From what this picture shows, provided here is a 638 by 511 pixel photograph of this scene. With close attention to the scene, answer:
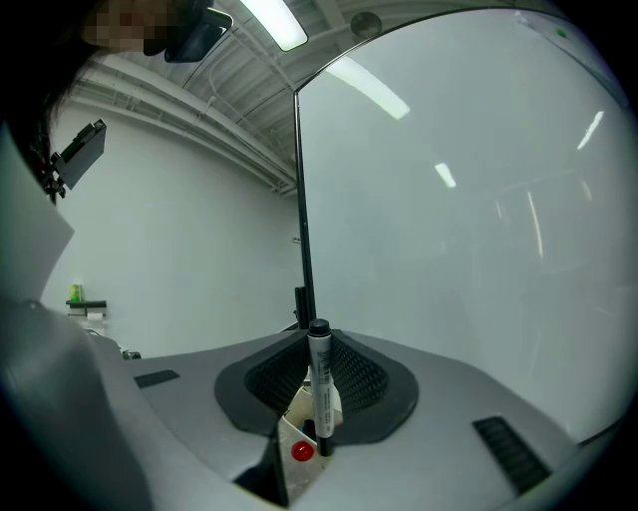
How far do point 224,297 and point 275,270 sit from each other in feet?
2.617

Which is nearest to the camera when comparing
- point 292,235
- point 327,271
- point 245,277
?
point 327,271

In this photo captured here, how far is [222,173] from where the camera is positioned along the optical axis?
1391 millimetres

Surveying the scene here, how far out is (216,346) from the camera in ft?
3.563

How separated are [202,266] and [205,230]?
343 mm

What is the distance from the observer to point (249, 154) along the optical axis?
1.408 m

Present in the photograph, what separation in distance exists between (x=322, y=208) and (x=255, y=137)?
76.91 inches

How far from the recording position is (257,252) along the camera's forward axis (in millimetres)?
1758

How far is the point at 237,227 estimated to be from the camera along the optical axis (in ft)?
5.048

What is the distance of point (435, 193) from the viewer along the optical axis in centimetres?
14.1

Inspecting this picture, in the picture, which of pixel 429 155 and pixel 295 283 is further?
pixel 295 283

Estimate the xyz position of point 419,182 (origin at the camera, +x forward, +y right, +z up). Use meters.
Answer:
(0.152, 0.119, 0.087)

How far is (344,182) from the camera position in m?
0.223

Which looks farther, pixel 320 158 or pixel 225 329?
pixel 225 329

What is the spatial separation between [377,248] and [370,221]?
0.125 feet

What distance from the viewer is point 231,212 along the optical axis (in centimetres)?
148.2

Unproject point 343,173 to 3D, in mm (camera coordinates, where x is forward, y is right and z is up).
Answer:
(225, 38, 131)
